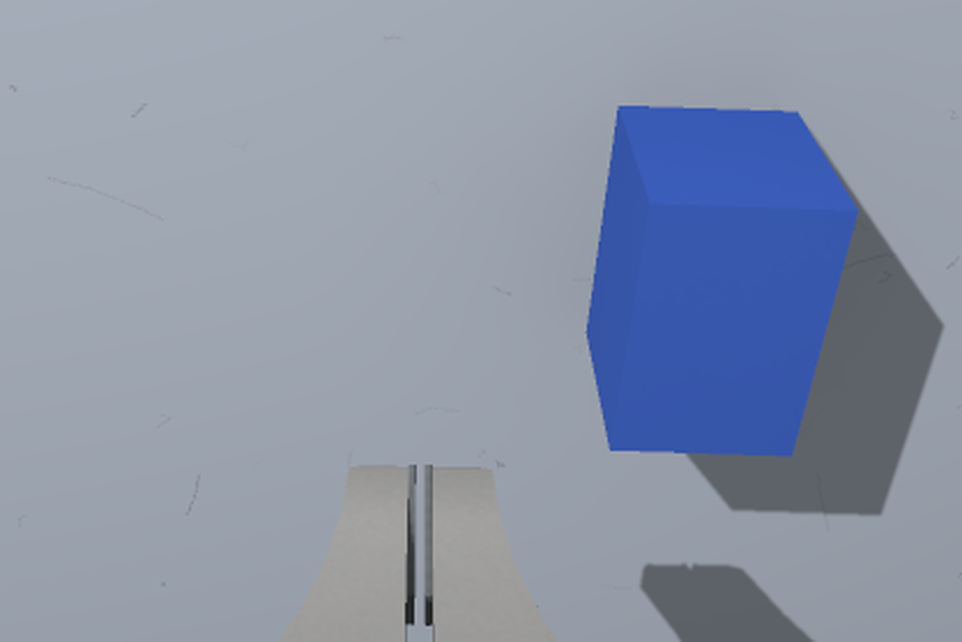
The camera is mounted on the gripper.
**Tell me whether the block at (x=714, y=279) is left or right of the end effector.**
My answer: right.

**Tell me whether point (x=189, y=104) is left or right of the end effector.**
My answer: left.

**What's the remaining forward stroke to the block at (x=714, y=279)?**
1.8 centimetres ahead.

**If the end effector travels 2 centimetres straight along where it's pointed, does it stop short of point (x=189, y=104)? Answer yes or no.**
Yes.

